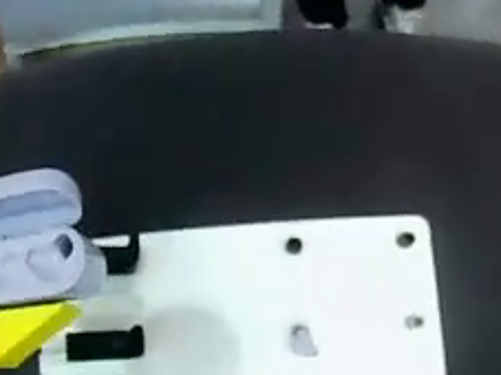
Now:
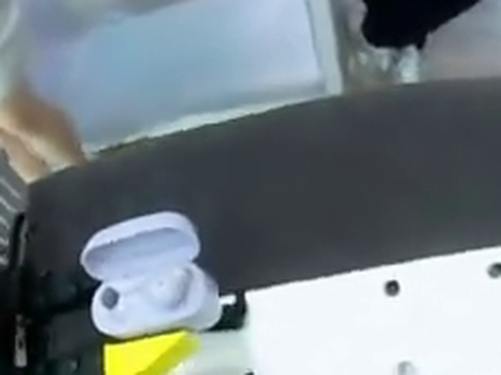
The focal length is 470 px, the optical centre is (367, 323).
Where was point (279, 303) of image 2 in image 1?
[175, 249]
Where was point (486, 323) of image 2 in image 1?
[388, 293]
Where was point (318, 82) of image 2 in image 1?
[257, 8]
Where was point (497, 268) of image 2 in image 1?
[408, 237]
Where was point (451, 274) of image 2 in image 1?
[358, 238]
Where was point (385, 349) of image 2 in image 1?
[280, 309]
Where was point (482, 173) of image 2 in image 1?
[408, 136]
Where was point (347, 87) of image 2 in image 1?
[285, 20]
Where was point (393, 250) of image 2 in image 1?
[305, 205]
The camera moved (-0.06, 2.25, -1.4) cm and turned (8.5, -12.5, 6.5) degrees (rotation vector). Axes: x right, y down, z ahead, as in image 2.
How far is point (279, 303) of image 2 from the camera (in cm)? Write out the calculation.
Same point in image 1: (175, 249)
Lens distortion: too large to triangulate
Depth ~ 34.8 cm
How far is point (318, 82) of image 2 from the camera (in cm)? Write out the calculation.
Same point in image 1: (257, 8)
Lens distortion: too large to triangulate
Depth ~ 121.1 cm
